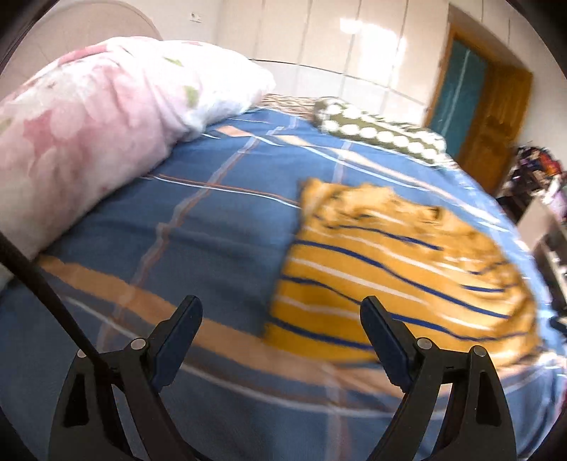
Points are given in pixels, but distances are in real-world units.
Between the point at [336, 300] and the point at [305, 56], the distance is 2087 millimeters.
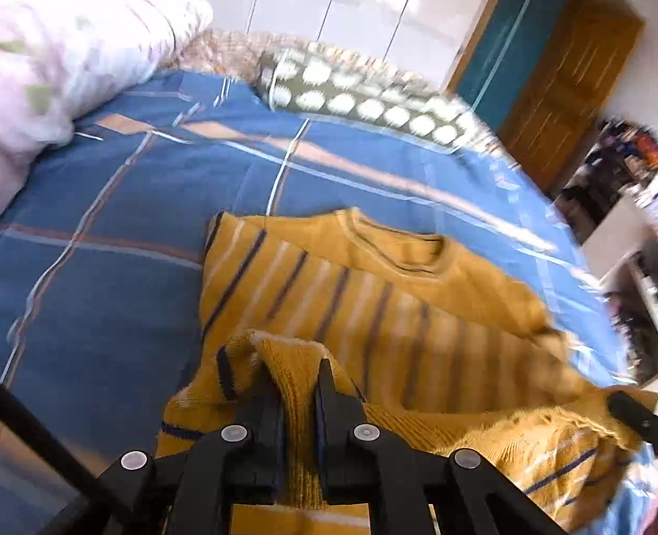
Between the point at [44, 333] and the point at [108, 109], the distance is 361 millimeters.
